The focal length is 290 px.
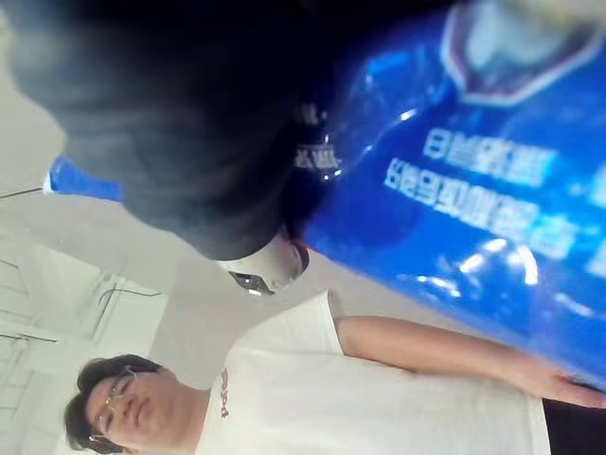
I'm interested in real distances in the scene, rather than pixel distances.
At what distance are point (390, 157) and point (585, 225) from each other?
41 millimetres

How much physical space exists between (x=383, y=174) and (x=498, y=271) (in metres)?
0.035

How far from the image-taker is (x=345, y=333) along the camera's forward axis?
53.5cm

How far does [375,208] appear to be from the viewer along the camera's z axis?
0.259 feet

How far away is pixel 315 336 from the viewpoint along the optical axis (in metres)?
0.553

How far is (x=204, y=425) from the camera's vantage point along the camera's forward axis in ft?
1.763

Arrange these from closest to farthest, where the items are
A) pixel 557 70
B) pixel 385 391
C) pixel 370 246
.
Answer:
1. pixel 557 70
2. pixel 370 246
3. pixel 385 391

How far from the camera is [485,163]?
0.068 metres

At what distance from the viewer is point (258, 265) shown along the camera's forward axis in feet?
0.315

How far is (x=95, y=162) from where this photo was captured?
0.211ft

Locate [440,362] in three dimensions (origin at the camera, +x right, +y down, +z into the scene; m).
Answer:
(0.239, 0.205, 0.466)

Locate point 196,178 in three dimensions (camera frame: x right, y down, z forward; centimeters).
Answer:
(-2.2, -1.3, 6.2)

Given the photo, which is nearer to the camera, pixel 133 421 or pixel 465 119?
pixel 465 119

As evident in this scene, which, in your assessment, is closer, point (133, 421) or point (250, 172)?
point (250, 172)

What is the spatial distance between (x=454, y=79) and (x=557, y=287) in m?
0.051

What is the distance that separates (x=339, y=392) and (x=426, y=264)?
48.1 cm

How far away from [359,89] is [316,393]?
0.516 m

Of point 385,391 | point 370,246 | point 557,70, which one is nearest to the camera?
point 557,70

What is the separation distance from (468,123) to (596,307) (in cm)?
4.6

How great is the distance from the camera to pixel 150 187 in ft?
0.214

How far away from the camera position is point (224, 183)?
0.214 feet

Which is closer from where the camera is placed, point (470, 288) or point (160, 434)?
point (470, 288)

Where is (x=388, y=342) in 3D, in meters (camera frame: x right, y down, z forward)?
(0.164, 0.184, 0.499)
